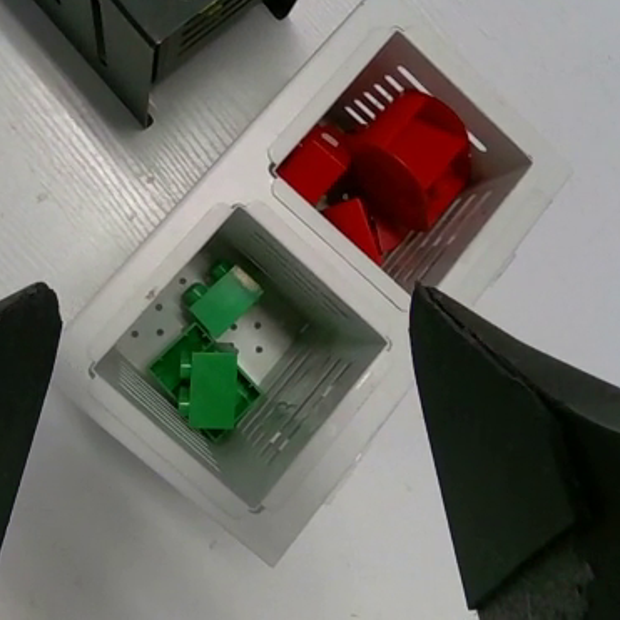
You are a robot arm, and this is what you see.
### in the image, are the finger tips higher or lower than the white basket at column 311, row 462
higher

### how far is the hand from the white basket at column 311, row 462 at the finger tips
roughly 10.3 cm

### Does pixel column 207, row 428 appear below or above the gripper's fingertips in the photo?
below

